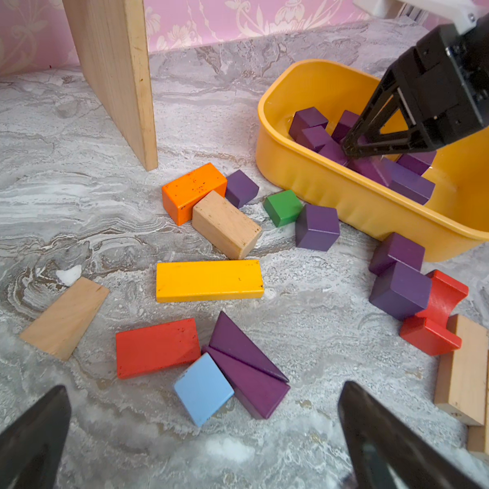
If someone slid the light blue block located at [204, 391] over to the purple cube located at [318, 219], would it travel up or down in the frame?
up
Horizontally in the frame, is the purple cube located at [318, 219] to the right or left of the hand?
right
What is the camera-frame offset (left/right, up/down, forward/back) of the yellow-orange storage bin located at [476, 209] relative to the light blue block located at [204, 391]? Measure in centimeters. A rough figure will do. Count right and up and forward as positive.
(28, 12, 10)
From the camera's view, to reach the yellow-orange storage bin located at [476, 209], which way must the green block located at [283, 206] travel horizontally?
right
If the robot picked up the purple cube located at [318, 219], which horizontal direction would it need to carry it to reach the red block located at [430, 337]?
right
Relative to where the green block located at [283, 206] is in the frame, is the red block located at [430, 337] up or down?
down
